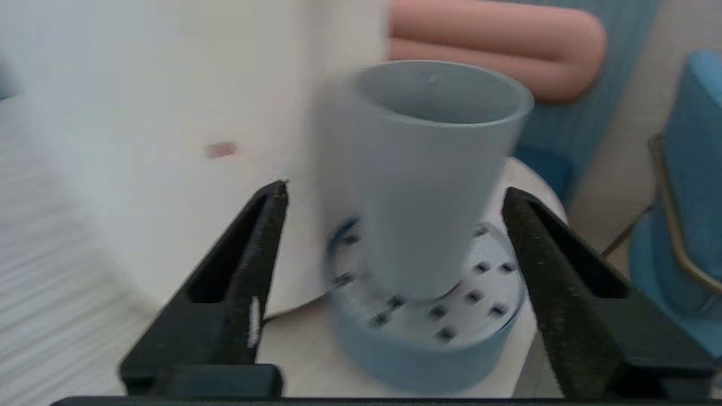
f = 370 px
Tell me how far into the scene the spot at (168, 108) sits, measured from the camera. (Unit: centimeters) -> 15.4 centimeters
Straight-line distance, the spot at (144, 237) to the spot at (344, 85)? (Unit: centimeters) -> 14.0 centimeters
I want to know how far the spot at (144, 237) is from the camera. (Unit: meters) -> 0.207 meters
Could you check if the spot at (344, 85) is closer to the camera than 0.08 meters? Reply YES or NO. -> NO
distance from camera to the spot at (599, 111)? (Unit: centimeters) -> 96.0 centimeters
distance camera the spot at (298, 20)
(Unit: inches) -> 6.1 inches
